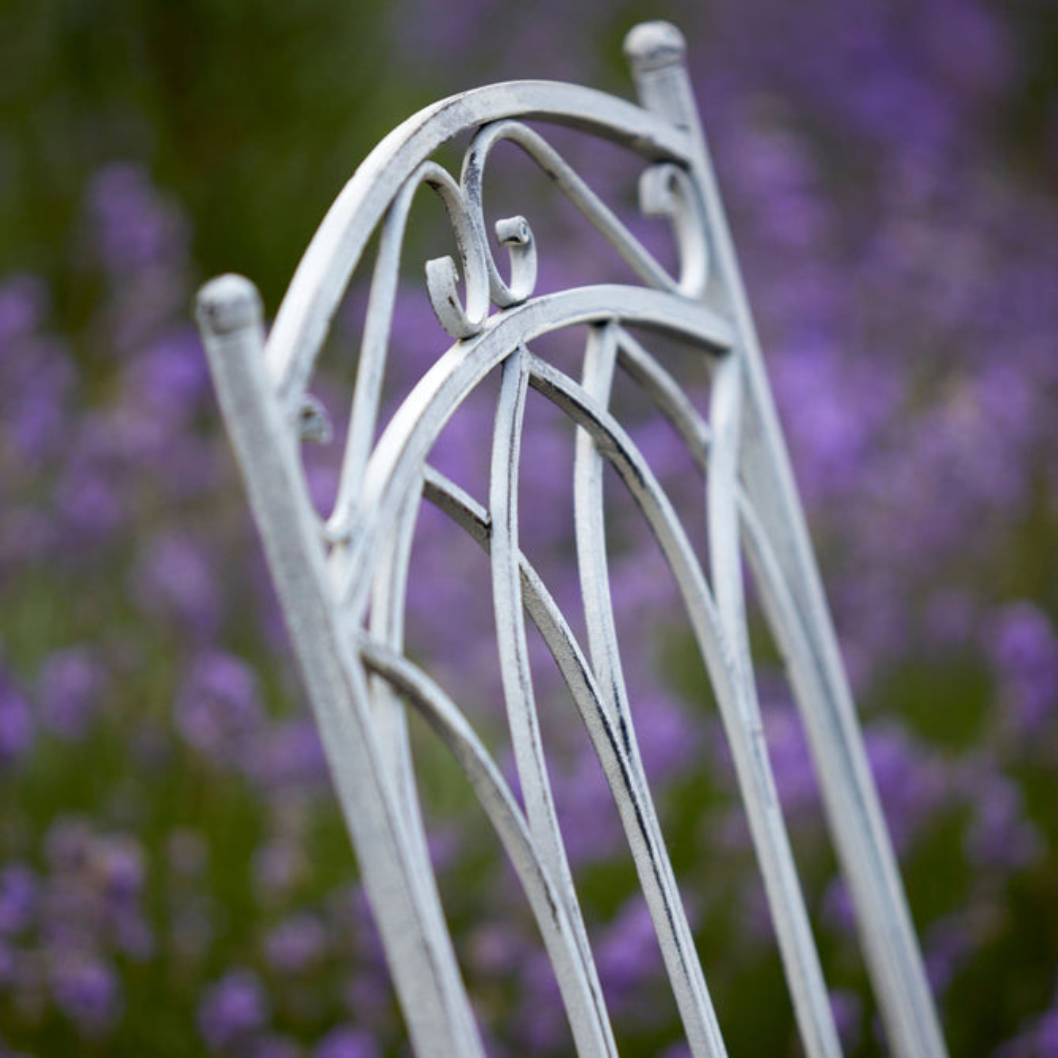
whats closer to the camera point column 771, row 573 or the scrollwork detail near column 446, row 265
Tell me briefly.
Should be the scrollwork detail near column 446, row 265.
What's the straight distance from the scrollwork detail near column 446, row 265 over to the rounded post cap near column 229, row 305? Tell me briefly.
Looks like 5.4 inches.
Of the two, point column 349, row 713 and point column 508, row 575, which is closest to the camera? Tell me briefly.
Going with point column 349, row 713.
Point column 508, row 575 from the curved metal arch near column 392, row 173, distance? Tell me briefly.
Around 7.2 inches.
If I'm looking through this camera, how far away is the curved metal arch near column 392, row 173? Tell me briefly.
32.8 inches, roughly.
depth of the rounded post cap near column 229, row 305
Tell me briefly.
The depth is 28.7 inches.
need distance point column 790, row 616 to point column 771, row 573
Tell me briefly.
About 1.1 inches, straight-line.
